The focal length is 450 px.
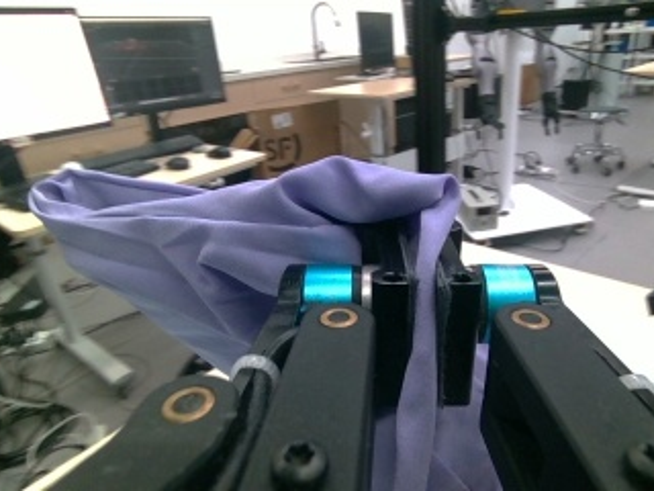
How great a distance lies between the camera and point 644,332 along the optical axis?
50.3 cm

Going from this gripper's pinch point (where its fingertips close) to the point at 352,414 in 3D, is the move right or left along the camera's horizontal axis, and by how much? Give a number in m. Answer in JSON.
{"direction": "left", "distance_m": 0.017}

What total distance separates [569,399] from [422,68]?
1.53 m

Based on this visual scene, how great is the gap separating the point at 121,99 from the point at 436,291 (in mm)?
1806

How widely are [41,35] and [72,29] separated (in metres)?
0.09

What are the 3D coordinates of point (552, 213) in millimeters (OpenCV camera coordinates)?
(1250, -176, 2344)

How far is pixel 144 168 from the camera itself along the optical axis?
5.173 ft

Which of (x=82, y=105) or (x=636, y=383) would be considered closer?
(x=636, y=383)

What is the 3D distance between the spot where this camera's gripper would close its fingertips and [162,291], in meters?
0.09

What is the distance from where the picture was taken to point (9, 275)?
2484mm

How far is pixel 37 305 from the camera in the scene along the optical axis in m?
1.98

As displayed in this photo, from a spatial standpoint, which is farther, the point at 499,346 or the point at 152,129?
the point at 152,129

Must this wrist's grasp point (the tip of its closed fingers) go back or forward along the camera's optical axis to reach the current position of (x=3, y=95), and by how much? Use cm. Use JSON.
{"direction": "forward", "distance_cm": 123.8}

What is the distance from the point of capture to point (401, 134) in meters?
2.63

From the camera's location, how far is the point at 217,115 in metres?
2.69

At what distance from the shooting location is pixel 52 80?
1418 millimetres

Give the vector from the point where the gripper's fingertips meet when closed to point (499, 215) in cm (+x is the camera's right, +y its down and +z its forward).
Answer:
(94.6, -17.3, 228.6)

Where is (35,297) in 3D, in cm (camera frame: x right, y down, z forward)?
(-126.4, 22.8, 205.3)

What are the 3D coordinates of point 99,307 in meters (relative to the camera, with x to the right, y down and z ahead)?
(-0.998, 0.275, 2.052)

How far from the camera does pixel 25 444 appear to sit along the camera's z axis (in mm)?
1344

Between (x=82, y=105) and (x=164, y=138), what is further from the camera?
(x=164, y=138)

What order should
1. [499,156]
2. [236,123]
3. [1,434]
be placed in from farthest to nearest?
[236,123] > [499,156] > [1,434]

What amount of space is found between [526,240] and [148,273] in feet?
7.81

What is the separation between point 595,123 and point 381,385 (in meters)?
4.33

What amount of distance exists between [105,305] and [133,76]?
1.00m

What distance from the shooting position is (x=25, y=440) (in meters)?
1.36

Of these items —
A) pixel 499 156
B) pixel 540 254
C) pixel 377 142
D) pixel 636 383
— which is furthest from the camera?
pixel 377 142
